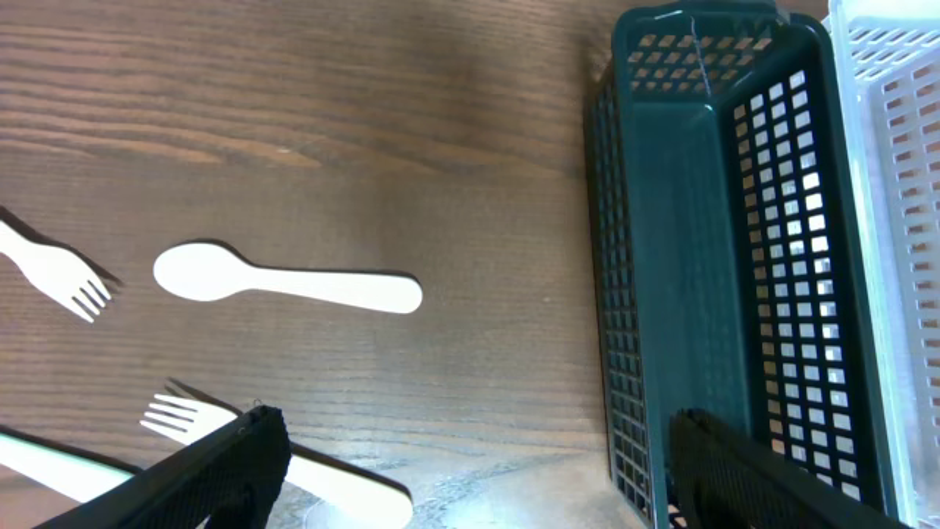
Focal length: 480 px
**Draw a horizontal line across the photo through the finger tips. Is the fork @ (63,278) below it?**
No.

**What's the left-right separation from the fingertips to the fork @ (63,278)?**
0.239 m to the left.

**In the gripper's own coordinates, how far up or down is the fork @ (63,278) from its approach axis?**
0.056 m down.

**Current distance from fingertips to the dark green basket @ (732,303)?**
0.294 m.

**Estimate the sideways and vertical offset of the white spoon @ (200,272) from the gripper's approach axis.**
0.165 m to the left, 0.058 m down.

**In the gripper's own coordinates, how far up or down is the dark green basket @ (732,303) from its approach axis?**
0.096 m down.

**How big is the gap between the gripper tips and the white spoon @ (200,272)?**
0.254 m.

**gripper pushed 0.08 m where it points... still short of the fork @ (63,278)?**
Yes.

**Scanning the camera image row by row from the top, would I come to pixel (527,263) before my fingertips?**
Yes.

